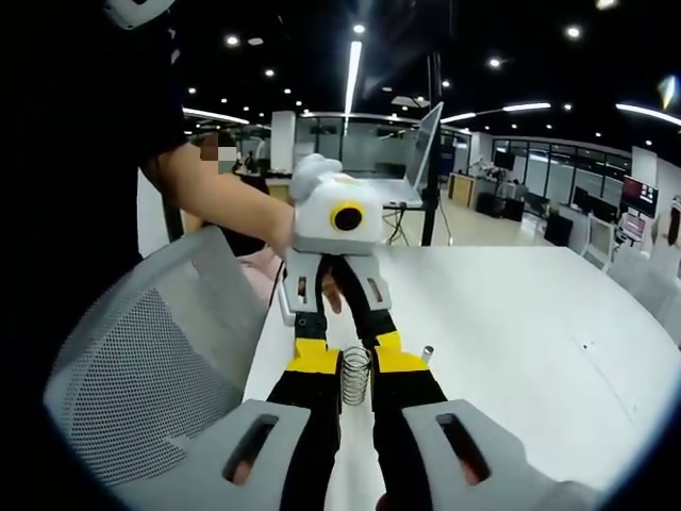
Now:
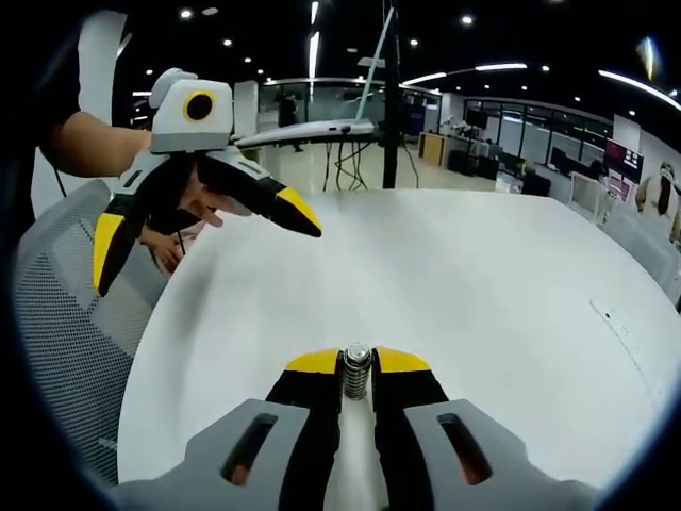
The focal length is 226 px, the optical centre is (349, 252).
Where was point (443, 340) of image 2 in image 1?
[463, 356]
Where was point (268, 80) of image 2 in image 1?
[305, 112]
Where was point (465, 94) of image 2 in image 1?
[493, 133]
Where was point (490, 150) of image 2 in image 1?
[516, 191]
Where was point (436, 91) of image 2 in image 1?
[466, 130]
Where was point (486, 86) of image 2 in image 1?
[513, 126]
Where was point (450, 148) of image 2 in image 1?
[479, 190]
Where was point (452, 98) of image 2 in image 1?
[481, 137]
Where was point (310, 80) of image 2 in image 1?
[345, 115]
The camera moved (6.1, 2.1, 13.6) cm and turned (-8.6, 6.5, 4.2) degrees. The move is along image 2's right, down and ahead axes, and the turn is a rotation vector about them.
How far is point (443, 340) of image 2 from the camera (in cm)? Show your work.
Same point in image 1: (463, 356)
Lens distortion: too large to triangulate
Estimated depth ≈ 17.3 cm
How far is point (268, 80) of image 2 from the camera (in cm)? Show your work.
Same point in image 1: (305, 112)
Lens distortion: too large to triangulate
Estimated depth ≈ 422.7 cm
